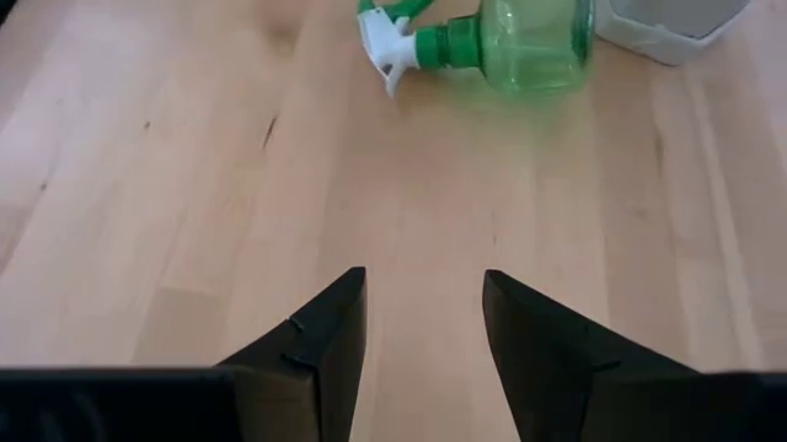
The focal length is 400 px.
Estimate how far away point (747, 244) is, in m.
0.269
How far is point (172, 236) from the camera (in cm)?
25.4
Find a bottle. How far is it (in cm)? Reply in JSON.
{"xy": [523, 41], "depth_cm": 25.7}
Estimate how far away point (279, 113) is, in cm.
29.1
